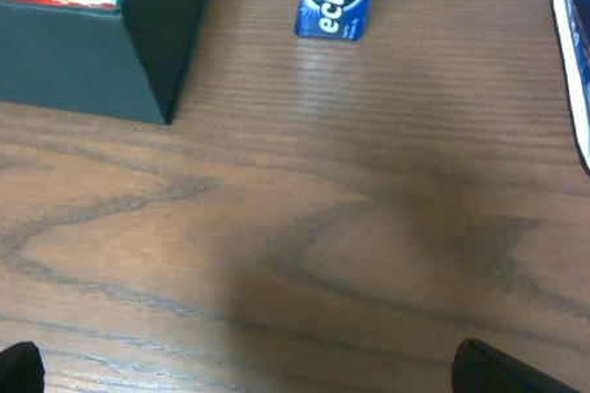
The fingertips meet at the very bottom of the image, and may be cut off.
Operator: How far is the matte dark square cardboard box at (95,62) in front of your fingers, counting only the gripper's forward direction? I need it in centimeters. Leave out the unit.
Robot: 12.8
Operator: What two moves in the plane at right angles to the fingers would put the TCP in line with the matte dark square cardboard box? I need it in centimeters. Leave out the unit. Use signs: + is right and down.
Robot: -6.6, -5.7
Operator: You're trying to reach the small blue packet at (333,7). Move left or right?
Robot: right
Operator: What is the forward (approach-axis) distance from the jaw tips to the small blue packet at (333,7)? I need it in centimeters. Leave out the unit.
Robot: 18.0
